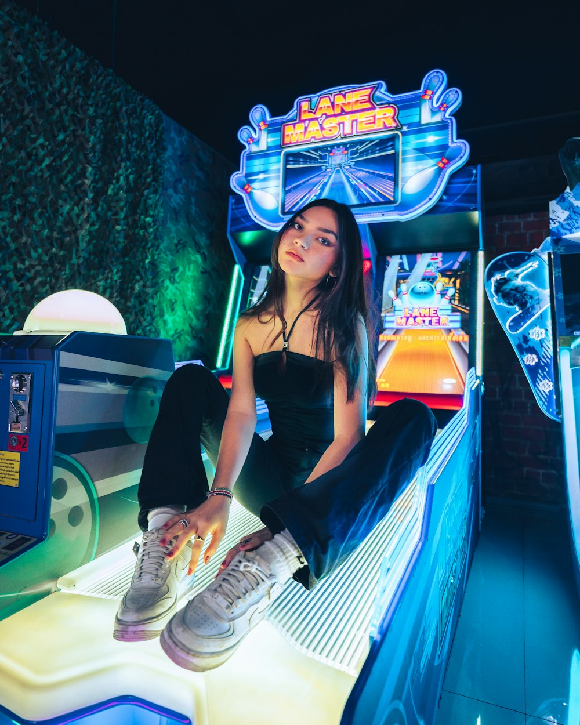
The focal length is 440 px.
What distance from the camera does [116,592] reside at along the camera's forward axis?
1041 mm

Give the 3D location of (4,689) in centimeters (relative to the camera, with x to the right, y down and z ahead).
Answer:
(-50, 57, 77)

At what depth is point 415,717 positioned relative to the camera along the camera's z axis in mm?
900

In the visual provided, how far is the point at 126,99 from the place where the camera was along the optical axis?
9.64 ft

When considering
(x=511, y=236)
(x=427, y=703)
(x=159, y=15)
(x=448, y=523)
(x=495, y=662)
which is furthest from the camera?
(x=511, y=236)

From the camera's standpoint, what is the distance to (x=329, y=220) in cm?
137

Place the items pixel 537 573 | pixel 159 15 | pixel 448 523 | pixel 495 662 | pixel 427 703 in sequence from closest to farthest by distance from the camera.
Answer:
1. pixel 427 703
2. pixel 448 523
3. pixel 495 662
4. pixel 537 573
5. pixel 159 15

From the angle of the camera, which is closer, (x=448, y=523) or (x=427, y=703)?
(x=427, y=703)

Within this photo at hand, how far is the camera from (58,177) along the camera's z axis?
249 cm

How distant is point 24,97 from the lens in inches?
89.8

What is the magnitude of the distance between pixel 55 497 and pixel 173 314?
2.45 meters

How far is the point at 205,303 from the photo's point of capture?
3.80 meters

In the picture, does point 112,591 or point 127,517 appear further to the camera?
point 127,517

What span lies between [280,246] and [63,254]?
1.71 m

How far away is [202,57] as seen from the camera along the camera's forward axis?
9.71 ft

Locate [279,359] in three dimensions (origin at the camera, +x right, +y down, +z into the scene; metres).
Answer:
(-0.03, -0.01, 1.34)

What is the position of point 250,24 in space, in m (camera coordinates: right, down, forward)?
(-0.24, -2.08, 2.69)

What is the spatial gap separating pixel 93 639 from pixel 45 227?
2.24 m

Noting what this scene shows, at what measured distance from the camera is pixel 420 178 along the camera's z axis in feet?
8.41

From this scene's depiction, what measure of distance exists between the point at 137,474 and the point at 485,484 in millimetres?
2527

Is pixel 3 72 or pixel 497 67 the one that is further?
pixel 497 67

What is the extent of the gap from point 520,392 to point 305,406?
2.55 meters

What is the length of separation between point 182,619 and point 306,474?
60 cm
